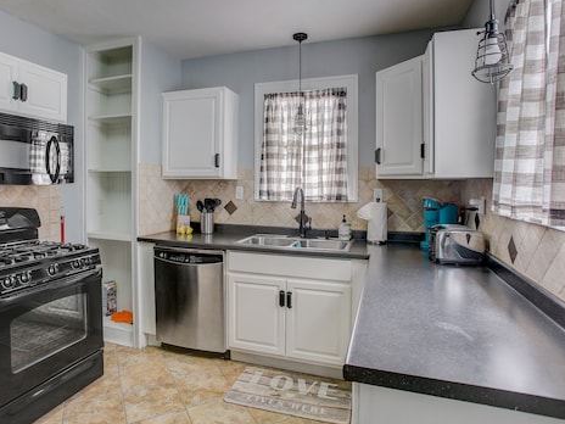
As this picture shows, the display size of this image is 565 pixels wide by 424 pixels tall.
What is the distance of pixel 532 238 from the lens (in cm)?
151

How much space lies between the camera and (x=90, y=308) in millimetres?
2342

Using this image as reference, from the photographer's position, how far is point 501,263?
182cm

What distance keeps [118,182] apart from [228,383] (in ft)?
6.58

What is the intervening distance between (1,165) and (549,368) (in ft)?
8.76

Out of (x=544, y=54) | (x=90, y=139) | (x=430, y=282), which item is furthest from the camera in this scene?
(x=90, y=139)

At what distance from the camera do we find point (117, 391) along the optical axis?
234cm

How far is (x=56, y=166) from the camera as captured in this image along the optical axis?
242 centimetres

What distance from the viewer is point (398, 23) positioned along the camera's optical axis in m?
2.67

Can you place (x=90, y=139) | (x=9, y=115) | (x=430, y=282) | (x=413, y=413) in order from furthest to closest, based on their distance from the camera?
(x=90, y=139) > (x=9, y=115) > (x=430, y=282) > (x=413, y=413)

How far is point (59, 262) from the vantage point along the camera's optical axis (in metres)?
2.10

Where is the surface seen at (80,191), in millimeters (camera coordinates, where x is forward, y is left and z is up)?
(3030, 1738, 174)

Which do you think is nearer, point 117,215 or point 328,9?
point 328,9

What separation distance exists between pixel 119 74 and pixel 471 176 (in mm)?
3010

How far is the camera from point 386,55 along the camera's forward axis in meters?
2.89

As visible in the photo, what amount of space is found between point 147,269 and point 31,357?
3.50ft

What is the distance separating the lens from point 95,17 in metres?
2.48

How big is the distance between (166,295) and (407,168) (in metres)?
2.01

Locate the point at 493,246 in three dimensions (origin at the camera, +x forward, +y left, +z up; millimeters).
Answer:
(1976, -1100, -178)

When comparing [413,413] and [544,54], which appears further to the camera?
[544,54]

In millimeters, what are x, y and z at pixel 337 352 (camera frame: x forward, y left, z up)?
(2508, -366, -941)

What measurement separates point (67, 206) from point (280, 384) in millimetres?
2172
